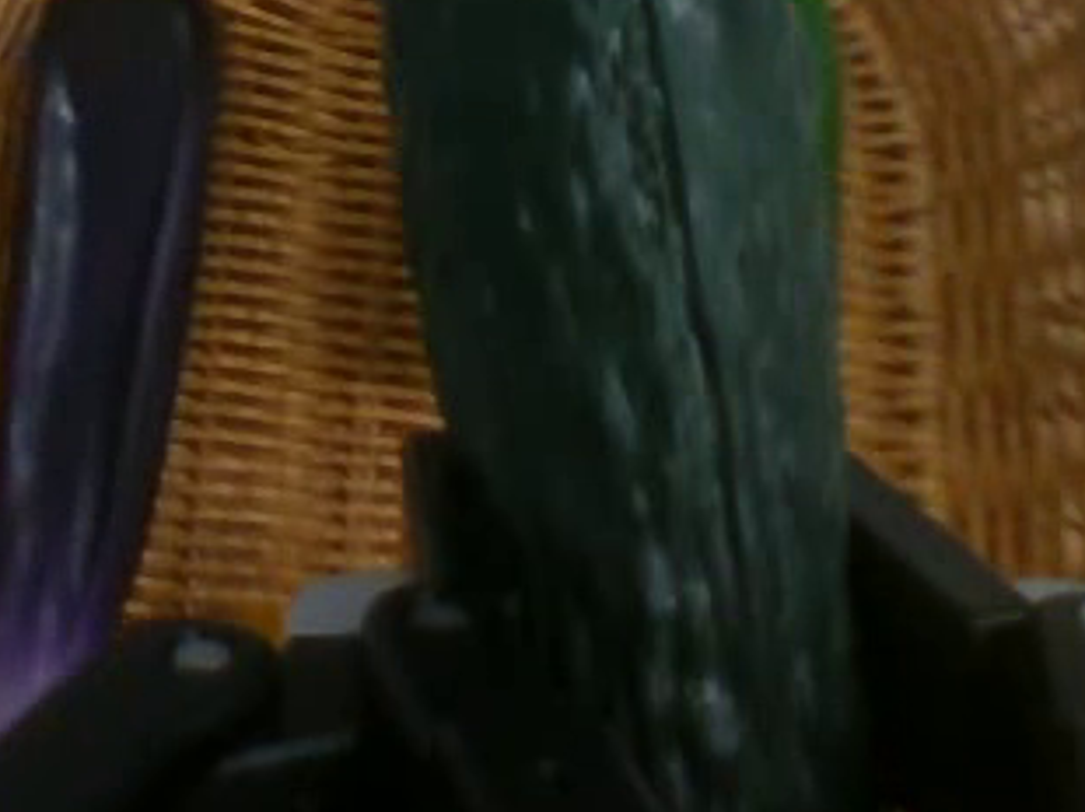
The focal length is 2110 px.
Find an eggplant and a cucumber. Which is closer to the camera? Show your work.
Eggplant: pixel (124, 47), depth ≈ 42.2 cm
Cucumber: pixel (596, 64), depth ≈ 14.0 cm
Compare the depths: 14.0 < 42.2
Closer to the camera: cucumber
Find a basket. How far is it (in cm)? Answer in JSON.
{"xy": [1072, 365], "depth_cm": 37.9}
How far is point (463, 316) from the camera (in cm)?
14.7
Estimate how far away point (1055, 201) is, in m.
0.389
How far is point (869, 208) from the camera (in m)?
0.415
